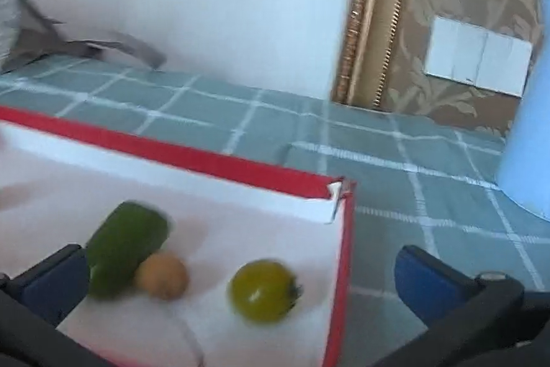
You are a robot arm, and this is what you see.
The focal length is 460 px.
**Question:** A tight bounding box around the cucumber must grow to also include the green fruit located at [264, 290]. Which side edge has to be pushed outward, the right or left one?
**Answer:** right

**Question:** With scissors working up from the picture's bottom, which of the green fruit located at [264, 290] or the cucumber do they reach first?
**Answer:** the green fruit

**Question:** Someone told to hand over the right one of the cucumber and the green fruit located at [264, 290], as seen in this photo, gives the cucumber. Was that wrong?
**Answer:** yes

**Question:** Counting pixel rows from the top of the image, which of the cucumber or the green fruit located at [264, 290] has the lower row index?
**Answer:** the cucumber

